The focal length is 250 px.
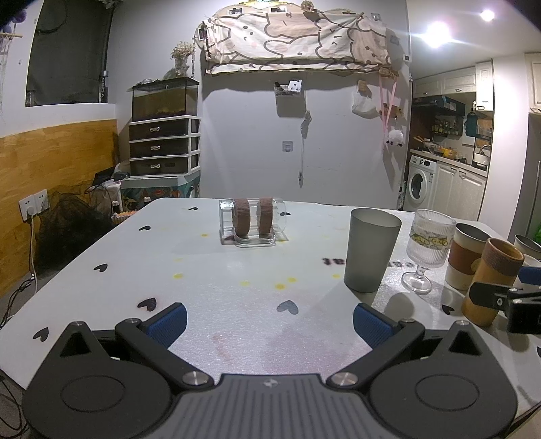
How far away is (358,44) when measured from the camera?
901 millimetres

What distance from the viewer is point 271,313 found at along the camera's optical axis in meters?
0.312

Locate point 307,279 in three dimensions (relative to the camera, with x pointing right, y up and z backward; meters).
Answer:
(0.057, -0.048, -0.385)

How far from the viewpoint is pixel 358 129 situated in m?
1.139

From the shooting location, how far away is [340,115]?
1.118m

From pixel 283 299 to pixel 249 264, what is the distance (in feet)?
0.341

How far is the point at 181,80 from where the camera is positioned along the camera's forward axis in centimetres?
91.3

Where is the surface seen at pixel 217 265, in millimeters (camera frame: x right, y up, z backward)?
(-87, -29, -412)

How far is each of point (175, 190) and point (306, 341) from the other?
0.955m

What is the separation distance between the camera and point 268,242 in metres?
0.492

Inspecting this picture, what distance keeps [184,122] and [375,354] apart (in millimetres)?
1160

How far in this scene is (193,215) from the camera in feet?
2.008

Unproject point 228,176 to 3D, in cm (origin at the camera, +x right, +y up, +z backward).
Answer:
(-22.1, 37.7, -128.7)

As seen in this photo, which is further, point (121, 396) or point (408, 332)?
point (408, 332)

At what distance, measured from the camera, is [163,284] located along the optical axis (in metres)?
0.354

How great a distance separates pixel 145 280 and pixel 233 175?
1018 millimetres

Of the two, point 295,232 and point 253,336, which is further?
point 295,232

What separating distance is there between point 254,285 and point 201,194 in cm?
108.7

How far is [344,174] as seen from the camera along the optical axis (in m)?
1.250

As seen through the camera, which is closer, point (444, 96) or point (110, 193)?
point (110, 193)

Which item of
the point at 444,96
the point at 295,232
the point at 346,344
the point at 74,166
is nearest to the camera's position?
the point at 346,344

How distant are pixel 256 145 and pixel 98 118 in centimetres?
88.9

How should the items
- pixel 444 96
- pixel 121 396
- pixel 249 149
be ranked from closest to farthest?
pixel 121 396
pixel 249 149
pixel 444 96
